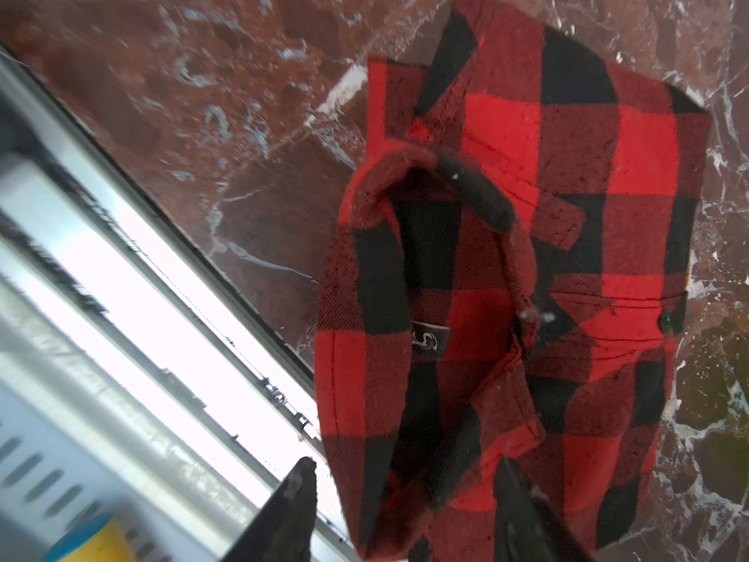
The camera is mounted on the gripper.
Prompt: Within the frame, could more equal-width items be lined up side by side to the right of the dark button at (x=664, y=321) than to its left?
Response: No.

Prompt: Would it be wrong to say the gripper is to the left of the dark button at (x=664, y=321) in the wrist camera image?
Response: No.

